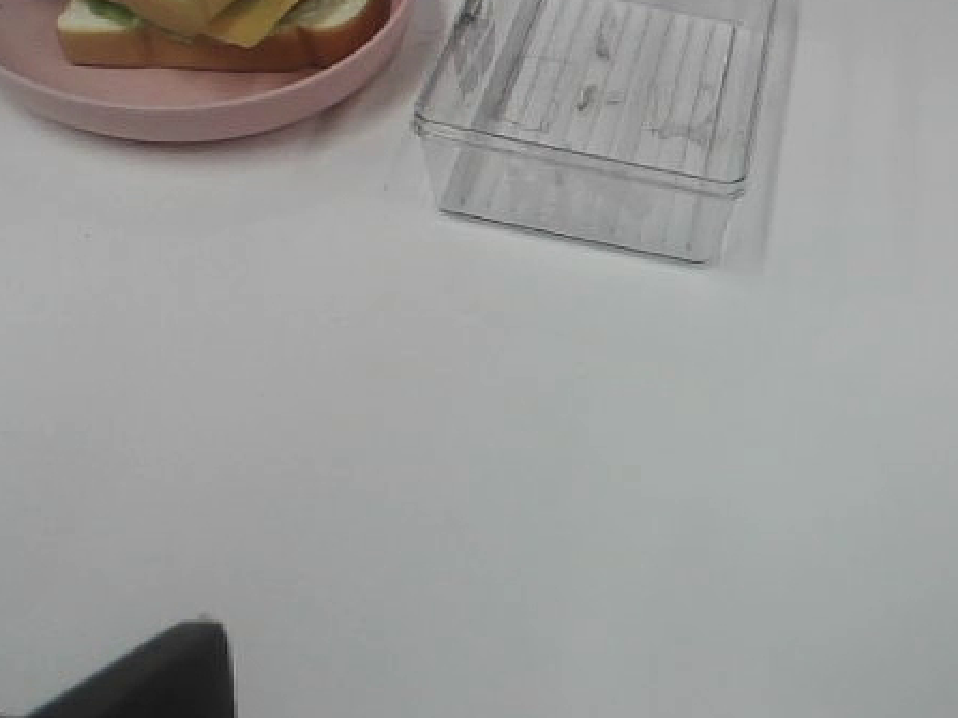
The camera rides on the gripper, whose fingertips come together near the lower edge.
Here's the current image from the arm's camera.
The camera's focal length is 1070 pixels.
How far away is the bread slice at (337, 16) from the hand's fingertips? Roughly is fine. 44 centimeters
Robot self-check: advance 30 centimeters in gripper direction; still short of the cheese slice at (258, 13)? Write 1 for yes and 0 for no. 1
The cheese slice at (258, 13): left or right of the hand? Left
